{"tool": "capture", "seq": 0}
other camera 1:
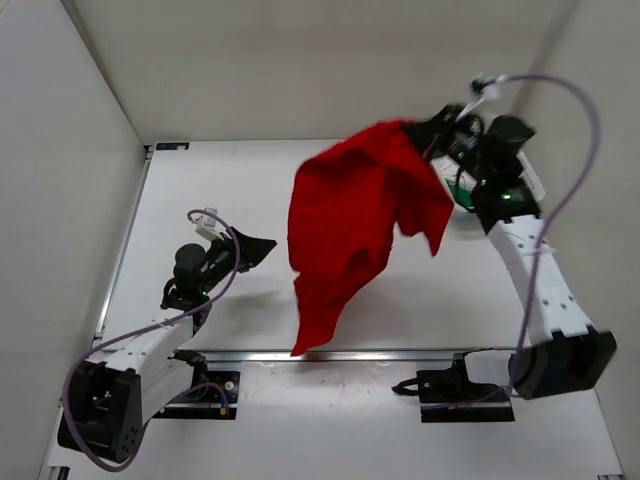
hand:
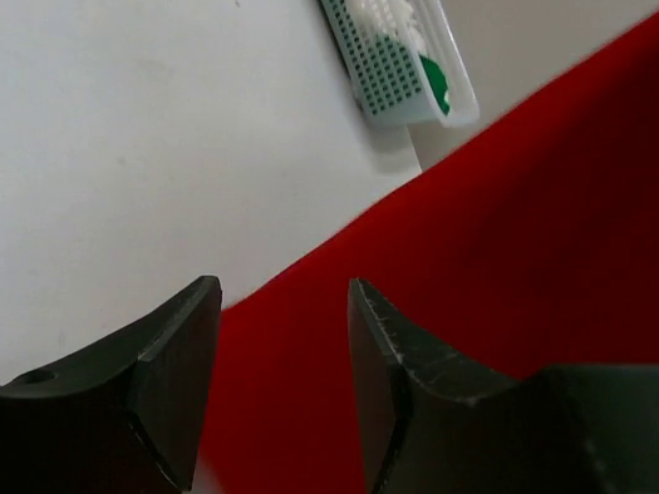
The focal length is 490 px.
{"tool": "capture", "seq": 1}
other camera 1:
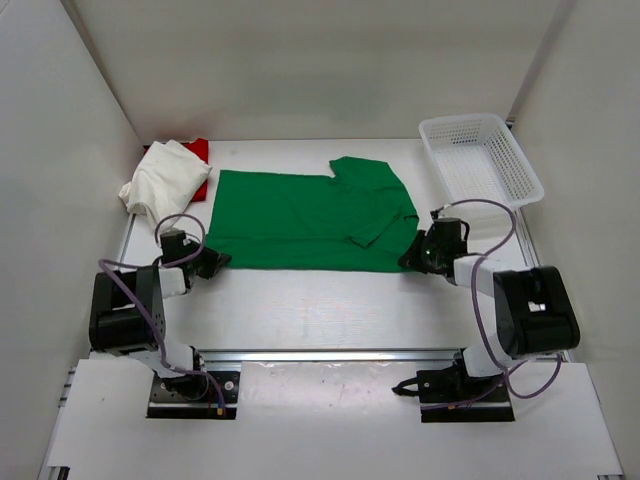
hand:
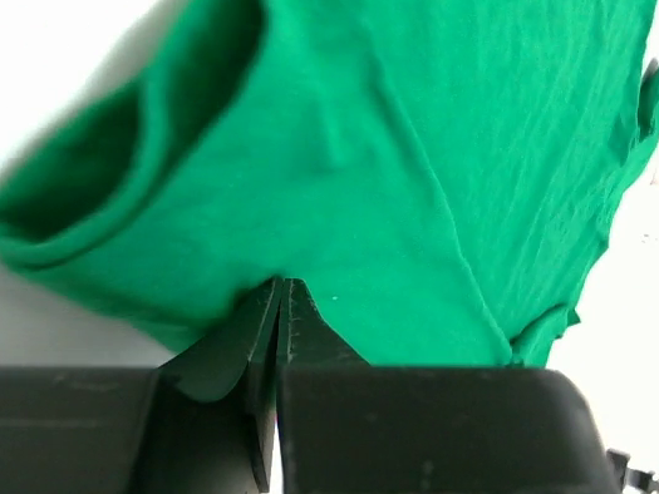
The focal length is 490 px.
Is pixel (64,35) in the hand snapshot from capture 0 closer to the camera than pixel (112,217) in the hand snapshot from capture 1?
No.
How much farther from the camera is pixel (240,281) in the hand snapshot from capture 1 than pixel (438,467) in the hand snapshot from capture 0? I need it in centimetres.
7.6 cm.
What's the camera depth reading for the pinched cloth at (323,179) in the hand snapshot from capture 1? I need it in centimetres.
15.0 cm.
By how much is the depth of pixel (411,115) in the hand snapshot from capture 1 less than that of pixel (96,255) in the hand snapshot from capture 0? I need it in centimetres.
9.9 cm.
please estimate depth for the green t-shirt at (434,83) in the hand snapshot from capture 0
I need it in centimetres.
61.4 cm.
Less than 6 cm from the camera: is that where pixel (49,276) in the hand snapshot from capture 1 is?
No.
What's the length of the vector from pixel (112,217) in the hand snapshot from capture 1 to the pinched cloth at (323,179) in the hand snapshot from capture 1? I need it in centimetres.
6.8 cm.
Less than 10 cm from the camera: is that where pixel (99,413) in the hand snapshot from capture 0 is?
Yes.
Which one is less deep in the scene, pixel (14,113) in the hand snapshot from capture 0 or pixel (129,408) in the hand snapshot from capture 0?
Pixel (129,408) in the hand snapshot from capture 0.
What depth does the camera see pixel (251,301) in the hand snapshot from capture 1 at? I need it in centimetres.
11.6 cm.
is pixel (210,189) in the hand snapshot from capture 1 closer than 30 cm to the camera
Yes.
